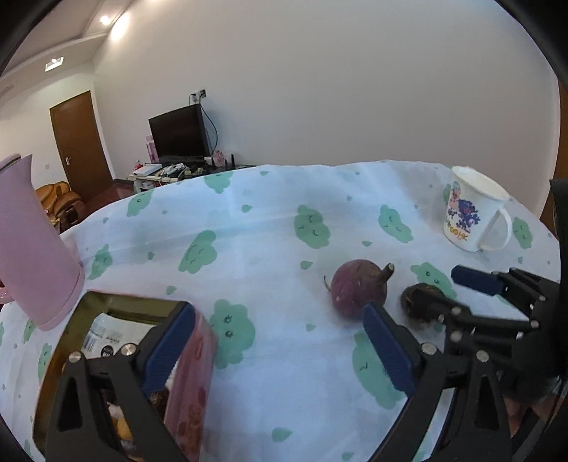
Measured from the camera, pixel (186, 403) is 10 cm away.
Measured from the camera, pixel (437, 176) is 30 cm away.
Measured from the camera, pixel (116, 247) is 26 cm away.
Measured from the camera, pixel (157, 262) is 25 cm away.
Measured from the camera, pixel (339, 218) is 28 cm away.
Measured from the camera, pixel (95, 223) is 26 cm away.
